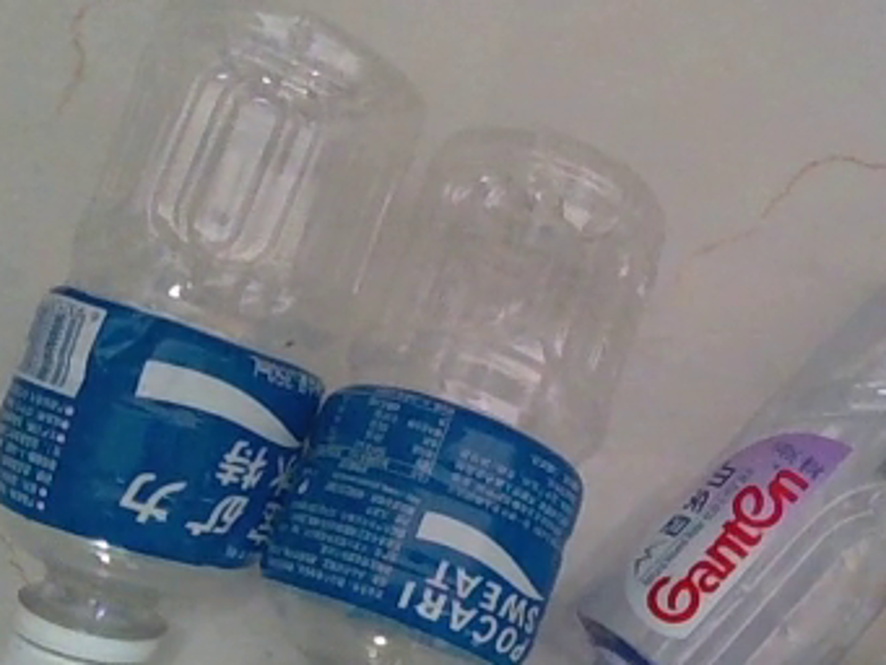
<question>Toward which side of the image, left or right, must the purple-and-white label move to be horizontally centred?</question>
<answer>left</answer>
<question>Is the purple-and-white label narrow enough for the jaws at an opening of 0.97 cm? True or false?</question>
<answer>false</answer>
